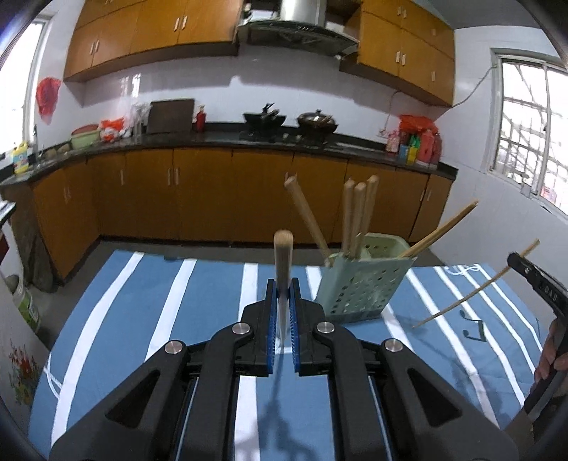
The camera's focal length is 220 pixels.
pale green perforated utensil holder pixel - (358,284)
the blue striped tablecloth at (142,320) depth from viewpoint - 0.9 feet
